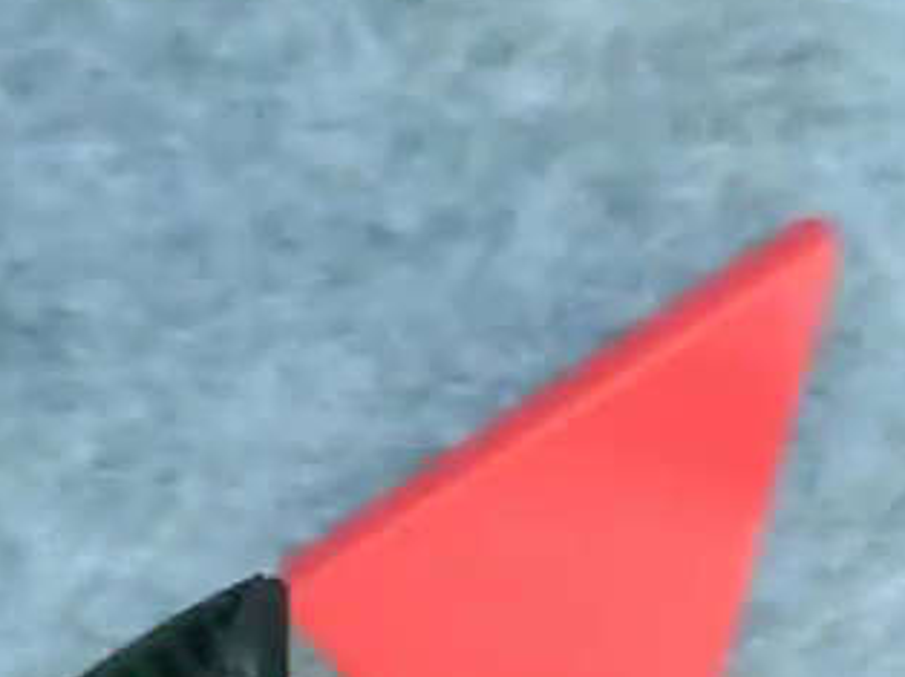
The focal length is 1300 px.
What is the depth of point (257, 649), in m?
0.109
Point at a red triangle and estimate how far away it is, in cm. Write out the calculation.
Location: (531, 603)
Endpoints: (377, 504), (740, 608)
Apparent size = √((740 - 377)² + (608 - 504)²) = 378 px
Actual size ≈ 4.0 cm
Depth = focal length × actual size / apparent size = 1300 × 4.0 / 378 = 13.8 cm
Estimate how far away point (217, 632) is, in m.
0.111
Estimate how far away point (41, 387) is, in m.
0.138
